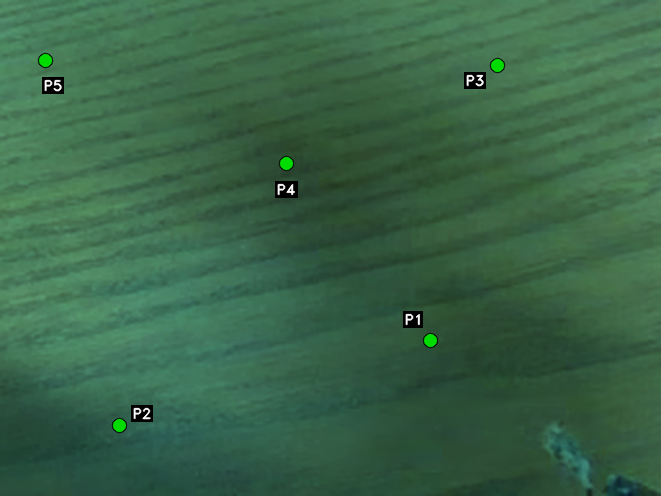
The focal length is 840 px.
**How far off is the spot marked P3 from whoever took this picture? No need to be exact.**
Approximately 177 millimetres.

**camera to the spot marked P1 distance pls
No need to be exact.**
Approximately 148 millimetres.

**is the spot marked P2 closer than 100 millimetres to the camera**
No.

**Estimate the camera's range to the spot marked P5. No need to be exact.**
Approximately 166 millimetres.

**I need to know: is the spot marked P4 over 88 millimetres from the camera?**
Yes.

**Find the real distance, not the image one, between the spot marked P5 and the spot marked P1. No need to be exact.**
Approximately 95 millimetres.

